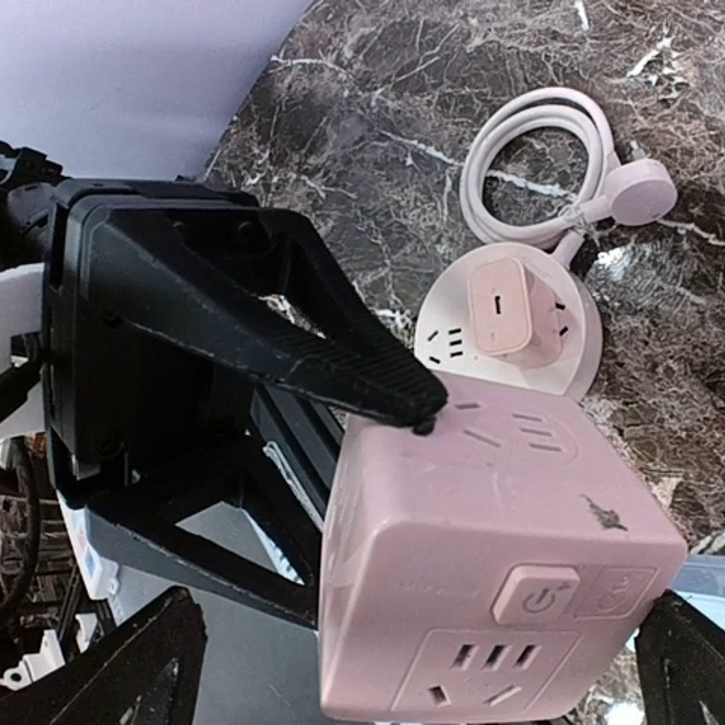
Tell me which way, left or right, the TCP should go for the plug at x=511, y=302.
With respect to the fingers, the plug at x=511, y=302 is located on the right.

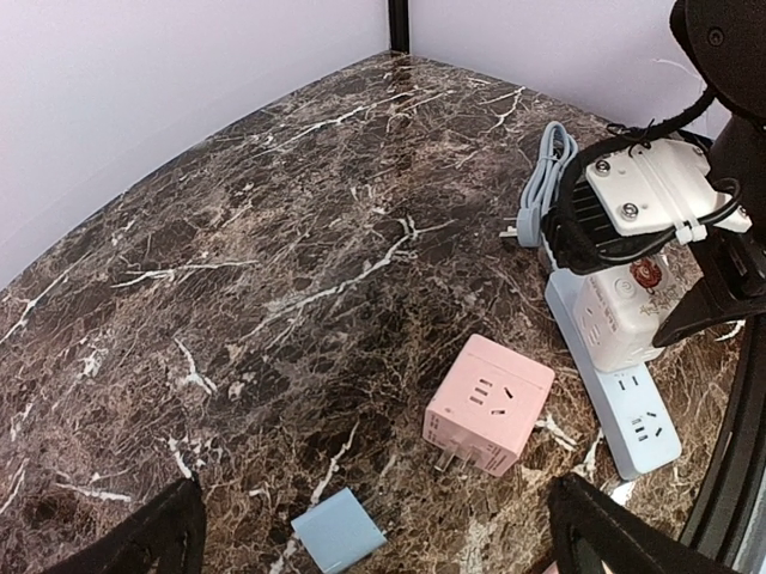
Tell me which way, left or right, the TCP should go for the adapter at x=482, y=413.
With respect to the fingers, the adapter at x=482, y=413 is located on the right.

